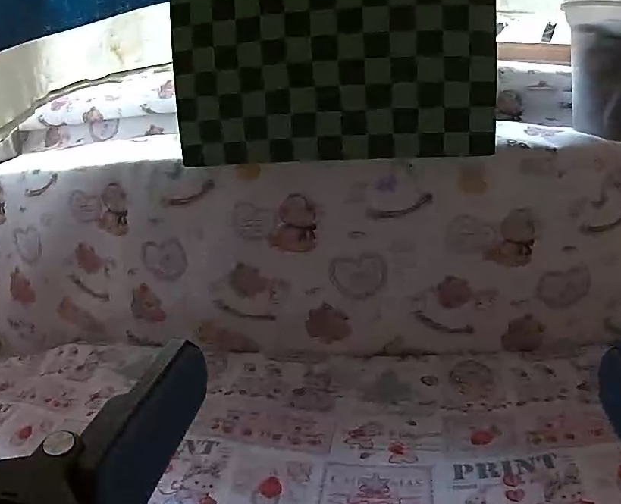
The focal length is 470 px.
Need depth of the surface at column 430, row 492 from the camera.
195 mm
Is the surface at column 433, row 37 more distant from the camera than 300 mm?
Nope
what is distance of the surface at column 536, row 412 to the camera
230 mm
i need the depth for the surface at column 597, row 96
243 mm
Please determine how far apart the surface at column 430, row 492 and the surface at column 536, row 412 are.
82 mm
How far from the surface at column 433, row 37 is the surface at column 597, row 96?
130 mm
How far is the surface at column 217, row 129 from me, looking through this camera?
243 mm
